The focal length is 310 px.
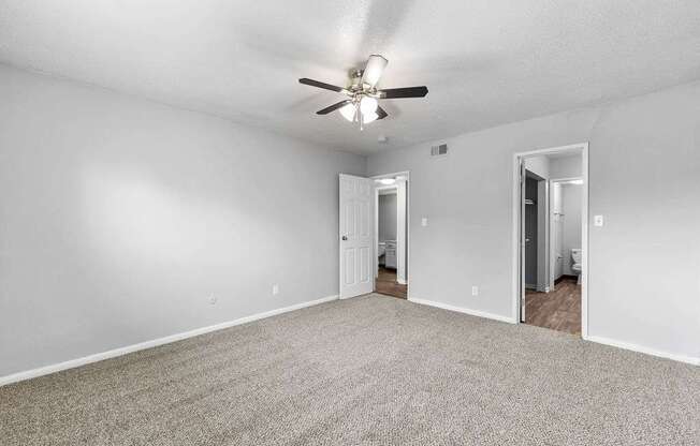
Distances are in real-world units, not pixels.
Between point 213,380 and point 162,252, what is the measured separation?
1466 mm

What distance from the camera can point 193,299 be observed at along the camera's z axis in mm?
3465

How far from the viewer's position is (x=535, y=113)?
11.4ft

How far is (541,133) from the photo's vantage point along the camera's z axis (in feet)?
11.8

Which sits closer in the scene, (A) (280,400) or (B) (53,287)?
(A) (280,400)

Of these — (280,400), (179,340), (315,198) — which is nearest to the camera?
(280,400)

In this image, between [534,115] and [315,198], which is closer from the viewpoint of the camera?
[534,115]

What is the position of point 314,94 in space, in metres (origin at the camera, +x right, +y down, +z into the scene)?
(-0.35, -1.23, 3.01)

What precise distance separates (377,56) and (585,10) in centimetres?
122

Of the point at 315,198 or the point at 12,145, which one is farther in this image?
the point at 315,198

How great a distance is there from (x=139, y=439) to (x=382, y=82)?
3.02 meters

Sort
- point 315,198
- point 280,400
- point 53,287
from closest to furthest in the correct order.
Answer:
point 280,400
point 53,287
point 315,198

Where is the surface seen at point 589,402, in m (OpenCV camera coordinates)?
(1.65, 1.24, 2.15)

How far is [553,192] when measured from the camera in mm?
5770

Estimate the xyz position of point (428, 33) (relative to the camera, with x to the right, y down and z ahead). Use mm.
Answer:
(510, -1224, 2020)

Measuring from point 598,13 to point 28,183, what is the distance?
4204 mm

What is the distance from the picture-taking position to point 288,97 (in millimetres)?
3043

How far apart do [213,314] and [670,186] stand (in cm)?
479

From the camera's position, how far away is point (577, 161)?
544cm

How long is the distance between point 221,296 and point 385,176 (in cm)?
309

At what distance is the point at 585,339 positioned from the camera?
328 cm

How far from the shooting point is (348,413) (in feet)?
6.75

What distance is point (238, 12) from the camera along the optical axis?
185 centimetres
